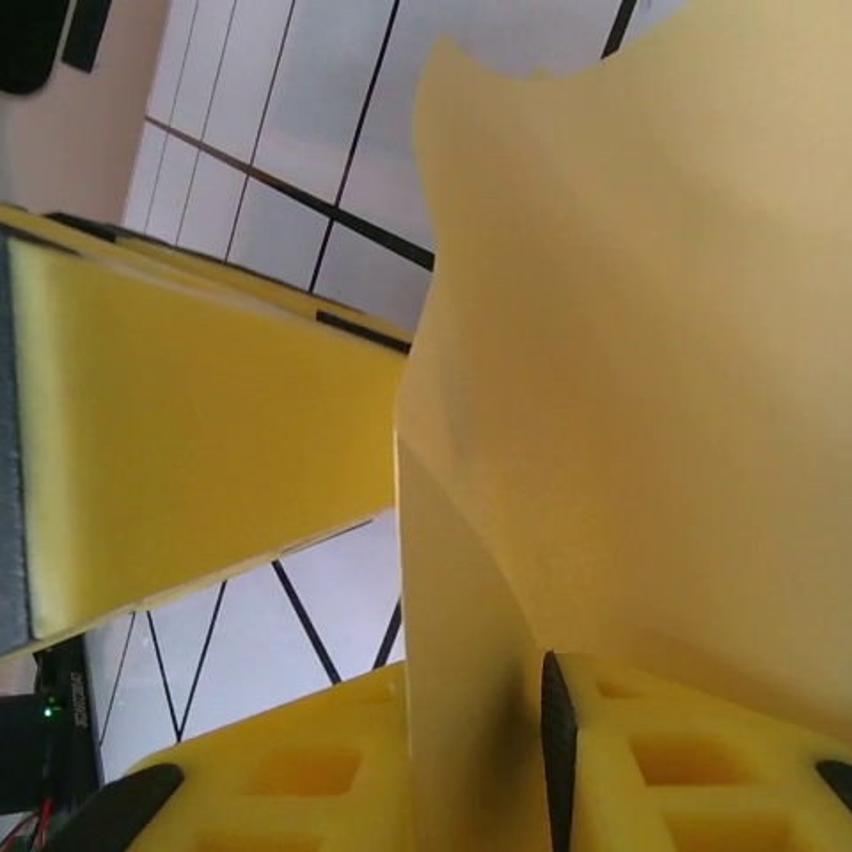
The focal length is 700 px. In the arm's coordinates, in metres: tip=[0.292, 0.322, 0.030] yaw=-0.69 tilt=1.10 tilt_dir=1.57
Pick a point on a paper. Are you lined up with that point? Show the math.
Paper: at (678, 355)
Going straight down, the gripper lands at: (511, 691)
Offset right in the picture: about 0.023 m
Offset up in the picture: about 0.045 m
Picture right, in the arm's axes = (cos(yaw), sin(yaw)) = (cos(-0.69), sin(-0.69)) = (0.771, -0.637)
Picture up, in the arm's axes = (-sin(yaw), cos(yaw)) = (0.637, 0.771)
Move = offset right * picture right + offset up * picture up = 0.023 * (0.771, -0.637) + 0.045 * (0.637, 0.771) = (0.046, 0.020) m
Goal = tip + move = (0.292, 0.322) + (0.046, 0.020) = (0.338, 0.342) m
Length of the move = sqrt(0.046^2 + 0.020^2) = 0.050 m
Lined up (within 0.02 m)? 0.050 >= 0.02, so no
